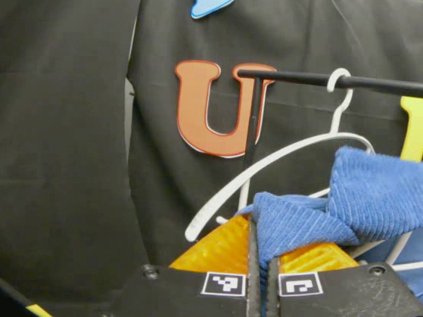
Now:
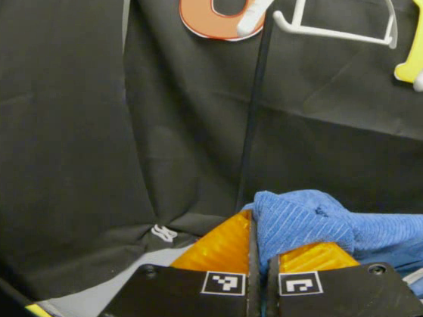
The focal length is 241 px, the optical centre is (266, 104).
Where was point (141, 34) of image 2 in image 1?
[144, 141]
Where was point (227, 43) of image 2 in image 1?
[222, 159]
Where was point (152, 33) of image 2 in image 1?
[153, 141]
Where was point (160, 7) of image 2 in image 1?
[160, 117]
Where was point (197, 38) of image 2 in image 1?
[195, 152]
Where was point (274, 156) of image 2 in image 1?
hidden
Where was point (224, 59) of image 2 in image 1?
[220, 173]
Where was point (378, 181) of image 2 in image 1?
hidden
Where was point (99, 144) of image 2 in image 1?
[106, 230]
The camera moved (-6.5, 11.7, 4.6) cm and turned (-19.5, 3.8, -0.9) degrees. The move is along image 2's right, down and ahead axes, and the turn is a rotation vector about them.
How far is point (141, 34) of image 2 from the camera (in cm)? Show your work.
Same point in image 1: (144, 141)
Lens distortion: too large to triangulate
Estimated depth ~ 63.4 cm
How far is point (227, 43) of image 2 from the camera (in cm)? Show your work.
Same point in image 1: (222, 159)
Lens distortion: too large to triangulate
Estimated depth ~ 58.7 cm
